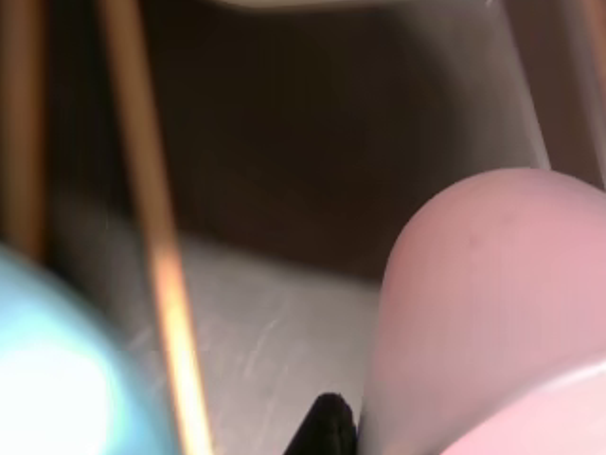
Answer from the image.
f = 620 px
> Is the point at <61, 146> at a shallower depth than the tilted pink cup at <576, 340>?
nope
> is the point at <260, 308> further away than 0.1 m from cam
yep
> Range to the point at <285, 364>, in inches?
approximately 6.4 in
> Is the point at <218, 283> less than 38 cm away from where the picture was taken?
yep
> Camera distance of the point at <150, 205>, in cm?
approximately 14.4 cm
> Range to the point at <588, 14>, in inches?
approximately 6.9 in
